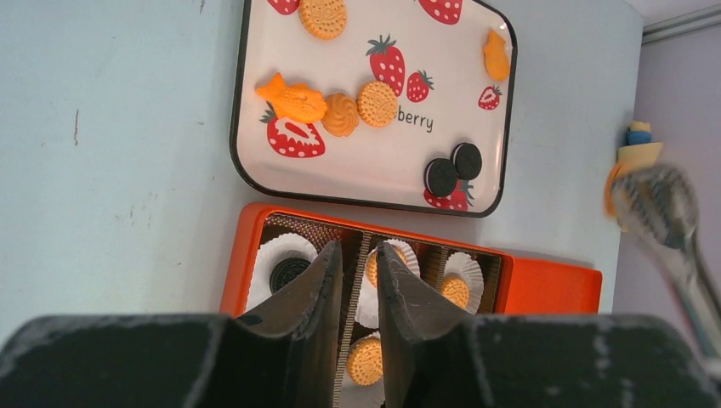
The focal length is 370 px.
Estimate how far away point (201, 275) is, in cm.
30.9
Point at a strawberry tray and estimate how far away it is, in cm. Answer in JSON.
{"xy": [409, 44], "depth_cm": 40.7}
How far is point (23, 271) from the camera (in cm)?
24.8
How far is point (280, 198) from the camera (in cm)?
34.0
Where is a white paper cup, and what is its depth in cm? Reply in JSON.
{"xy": [286, 246], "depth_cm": 33.7}
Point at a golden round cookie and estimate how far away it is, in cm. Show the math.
Location: (377, 97)
Edge pixels: (377, 81), (377, 127)
Size in the image = 127 − 81 = 46 px
Actual size ≈ 4.7 cm
Distance = focal length × actual size / size in the image = 370 × 4.7 / 46 = 37.8 cm
